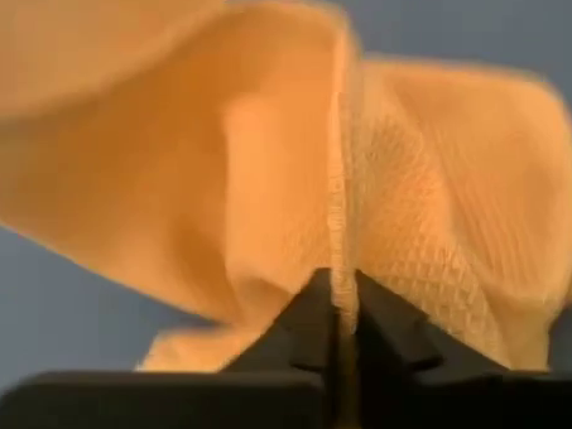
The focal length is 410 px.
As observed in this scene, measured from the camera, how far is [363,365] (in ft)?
0.277

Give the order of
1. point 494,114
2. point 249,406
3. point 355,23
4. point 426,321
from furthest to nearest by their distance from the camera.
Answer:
point 355,23, point 494,114, point 426,321, point 249,406

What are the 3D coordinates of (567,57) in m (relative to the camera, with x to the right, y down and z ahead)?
(0.173, -0.097, 0.244)

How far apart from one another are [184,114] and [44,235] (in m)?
0.073

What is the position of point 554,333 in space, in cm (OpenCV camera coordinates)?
(10.8, 4.8, 15.7)

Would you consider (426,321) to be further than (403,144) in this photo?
No

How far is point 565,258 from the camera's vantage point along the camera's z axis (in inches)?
5.09

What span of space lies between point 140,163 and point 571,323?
188mm

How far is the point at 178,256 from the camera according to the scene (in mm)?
170

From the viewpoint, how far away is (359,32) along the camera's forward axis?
341 millimetres

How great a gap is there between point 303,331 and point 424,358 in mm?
20

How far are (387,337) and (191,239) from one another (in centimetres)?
11.9

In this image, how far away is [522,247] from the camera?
13.1 cm

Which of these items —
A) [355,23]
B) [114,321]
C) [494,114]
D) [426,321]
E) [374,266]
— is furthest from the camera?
[355,23]

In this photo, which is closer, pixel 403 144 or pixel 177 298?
pixel 403 144

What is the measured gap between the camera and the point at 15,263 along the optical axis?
1.013 ft

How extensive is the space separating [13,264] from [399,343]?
0.328 metres

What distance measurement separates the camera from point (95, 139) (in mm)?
168

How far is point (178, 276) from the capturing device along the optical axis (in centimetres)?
16.9

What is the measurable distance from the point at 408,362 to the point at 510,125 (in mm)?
129

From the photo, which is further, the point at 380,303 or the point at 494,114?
the point at 494,114

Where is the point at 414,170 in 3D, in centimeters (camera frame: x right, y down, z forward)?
(4.0, -1.4, 12.7)

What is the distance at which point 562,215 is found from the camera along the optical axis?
5.37 inches
